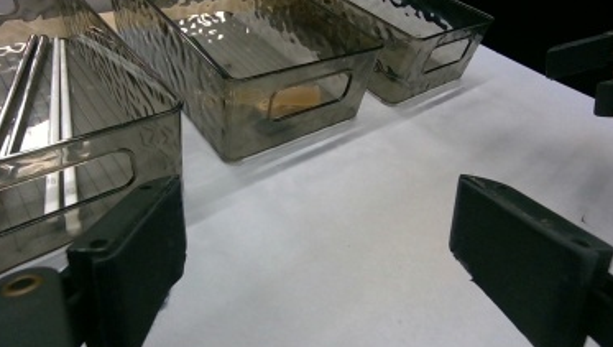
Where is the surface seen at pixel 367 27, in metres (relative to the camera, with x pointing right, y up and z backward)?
(0.061, 0.149, -0.363)

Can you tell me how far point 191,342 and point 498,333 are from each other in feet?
0.595

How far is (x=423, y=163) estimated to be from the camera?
325mm

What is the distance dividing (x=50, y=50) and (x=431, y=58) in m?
0.383

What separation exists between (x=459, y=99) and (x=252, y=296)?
339 mm

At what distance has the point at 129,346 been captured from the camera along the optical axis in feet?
0.226

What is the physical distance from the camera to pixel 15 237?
177 millimetres

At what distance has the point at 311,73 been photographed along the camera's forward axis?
0.868 feet

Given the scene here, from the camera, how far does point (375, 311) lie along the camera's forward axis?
0.217 metres

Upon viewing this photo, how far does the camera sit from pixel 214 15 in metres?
0.460

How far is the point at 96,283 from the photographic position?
62 millimetres

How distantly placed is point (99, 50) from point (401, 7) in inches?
15.29

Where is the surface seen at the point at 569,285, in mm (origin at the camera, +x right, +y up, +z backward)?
(46, -19, -64)

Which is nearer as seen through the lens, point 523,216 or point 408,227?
point 523,216

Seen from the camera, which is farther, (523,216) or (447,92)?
(447,92)

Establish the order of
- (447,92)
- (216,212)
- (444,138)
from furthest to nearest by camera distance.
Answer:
1. (447,92)
2. (444,138)
3. (216,212)

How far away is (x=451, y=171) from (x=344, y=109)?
11.1cm

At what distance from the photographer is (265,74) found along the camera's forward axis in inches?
9.38

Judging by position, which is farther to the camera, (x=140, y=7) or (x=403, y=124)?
(x=403, y=124)

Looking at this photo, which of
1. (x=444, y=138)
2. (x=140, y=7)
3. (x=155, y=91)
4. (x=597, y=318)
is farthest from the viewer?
(x=444, y=138)

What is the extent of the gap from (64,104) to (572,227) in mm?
340

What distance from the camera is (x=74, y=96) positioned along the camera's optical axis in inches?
11.70

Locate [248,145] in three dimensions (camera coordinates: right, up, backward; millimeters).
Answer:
(-45, 22, -278)
